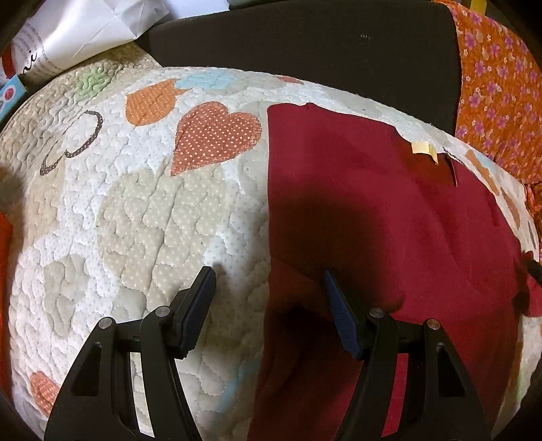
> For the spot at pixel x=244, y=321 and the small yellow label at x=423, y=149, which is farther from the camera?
the small yellow label at x=423, y=149
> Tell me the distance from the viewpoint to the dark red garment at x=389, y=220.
14.4 cm
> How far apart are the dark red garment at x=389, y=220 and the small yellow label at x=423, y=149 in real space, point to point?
13.3 cm
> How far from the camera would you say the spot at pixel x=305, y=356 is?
10.6 cm
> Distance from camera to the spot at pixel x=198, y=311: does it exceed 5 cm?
yes
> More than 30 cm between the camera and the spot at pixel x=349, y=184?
no
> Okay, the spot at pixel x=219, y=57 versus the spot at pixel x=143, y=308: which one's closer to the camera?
the spot at pixel x=143, y=308
